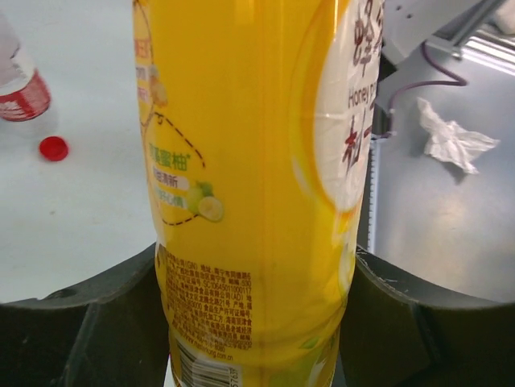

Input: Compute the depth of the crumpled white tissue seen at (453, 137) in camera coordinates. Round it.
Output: 0.54 metres
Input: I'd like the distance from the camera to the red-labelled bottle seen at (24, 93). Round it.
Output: 0.34 metres
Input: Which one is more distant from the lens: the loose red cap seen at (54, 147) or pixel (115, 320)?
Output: the loose red cap seen at (54, 147)
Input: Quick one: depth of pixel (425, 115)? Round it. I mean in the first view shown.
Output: 0.55 metres
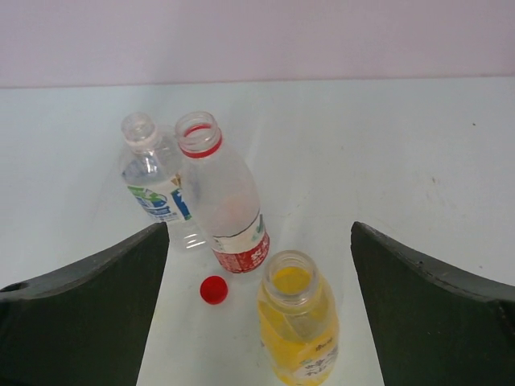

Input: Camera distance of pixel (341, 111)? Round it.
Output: 0.53 metres
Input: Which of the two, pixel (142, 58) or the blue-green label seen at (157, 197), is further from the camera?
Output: pixel (142, 58)
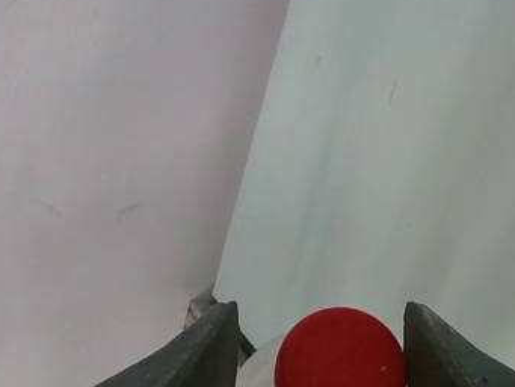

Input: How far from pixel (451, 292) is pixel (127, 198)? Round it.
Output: 0.47 metres
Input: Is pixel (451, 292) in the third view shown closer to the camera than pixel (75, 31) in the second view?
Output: yes
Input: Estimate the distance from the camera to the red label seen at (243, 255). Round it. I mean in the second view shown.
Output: 0.31 metres
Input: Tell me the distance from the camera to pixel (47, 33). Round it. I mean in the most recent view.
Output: 0.69 metres
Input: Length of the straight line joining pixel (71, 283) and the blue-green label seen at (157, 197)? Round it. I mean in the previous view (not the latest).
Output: 0.24 metres
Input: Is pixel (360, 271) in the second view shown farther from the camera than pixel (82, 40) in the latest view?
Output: no
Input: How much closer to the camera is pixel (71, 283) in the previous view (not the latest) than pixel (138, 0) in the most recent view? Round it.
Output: 0.64 metres
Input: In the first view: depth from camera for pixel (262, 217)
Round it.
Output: 0.07 metres
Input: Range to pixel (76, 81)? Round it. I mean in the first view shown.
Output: 0.45 metres
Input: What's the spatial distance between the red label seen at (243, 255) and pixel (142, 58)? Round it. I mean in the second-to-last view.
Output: 0.50 metres
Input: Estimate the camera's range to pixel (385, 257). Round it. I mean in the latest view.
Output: 0.50 metres
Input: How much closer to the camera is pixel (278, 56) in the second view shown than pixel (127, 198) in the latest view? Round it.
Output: 0.21 metres
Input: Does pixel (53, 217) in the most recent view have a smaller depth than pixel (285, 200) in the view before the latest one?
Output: no
